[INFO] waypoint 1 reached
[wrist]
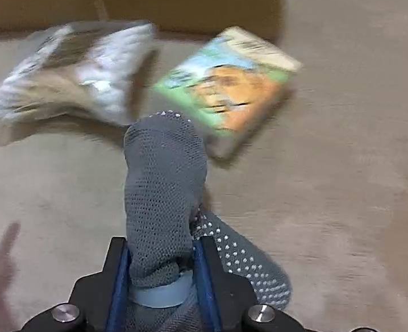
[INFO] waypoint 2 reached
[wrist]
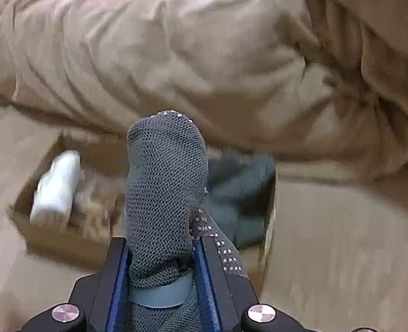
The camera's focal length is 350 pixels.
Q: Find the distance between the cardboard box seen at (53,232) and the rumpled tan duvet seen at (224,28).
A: Approx. 28.9 cm
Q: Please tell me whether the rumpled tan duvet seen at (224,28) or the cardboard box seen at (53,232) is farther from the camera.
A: The rumpled tan duvet
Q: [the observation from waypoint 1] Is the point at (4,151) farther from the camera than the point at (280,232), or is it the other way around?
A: The point at (4,151)
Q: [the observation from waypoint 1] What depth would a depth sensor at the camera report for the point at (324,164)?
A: Approx. 16.8 cm
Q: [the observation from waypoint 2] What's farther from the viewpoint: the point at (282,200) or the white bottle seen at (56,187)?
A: The point at (282,200)
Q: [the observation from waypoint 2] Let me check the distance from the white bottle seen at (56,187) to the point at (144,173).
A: Approx. 24.4 cm
